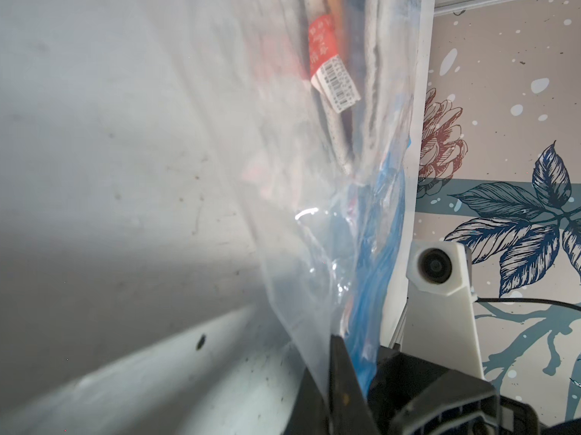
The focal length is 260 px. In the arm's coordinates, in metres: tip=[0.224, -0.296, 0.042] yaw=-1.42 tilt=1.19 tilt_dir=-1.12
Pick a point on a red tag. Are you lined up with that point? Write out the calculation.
Red tag: at (321, 35)
Spot straight below the gripper: (265, 327)
Error right in the picture ≈ 0.030 m
Error up in the picture ≈ 0.112 m
Picture right, in the arm's axes = (cos(yaw), sin(yaw)) = (cos(-1.42), sin(-1.42)) = (0.150, -0.989)
Picture up, in the arm's axes = (-sin(yaw), cos(yaw)) = (0.989, 0.150)
Move = error right · picture right + error up · picture up = 0.030 · (0.150, -0.989) + 0.112 · (0.989, 0.150) = (0.115, -0.013) m
New position = tip + move = (0.224, -0.296) + (0.115, -0.013) = (0.339, -0.309) m
Length of the move = √(0.115² + (-0.013)²) = 0.116 m
Lined up (within 0.02 m)? 0.116 ≥ 0.02, so no
